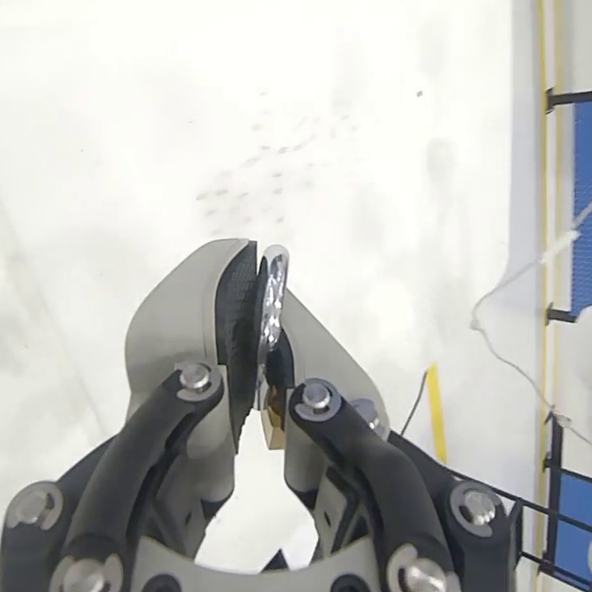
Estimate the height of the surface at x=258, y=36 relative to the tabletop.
0.0 centimeters

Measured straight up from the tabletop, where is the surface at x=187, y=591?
15.2 centimeters

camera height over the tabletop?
19.4 centimeters

